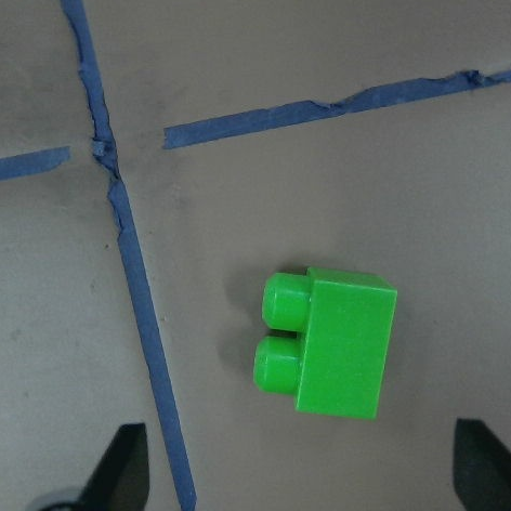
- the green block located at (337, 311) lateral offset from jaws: 2.2 cm right.
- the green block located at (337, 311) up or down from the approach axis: Up.
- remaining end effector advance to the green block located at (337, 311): 6.6 cm.
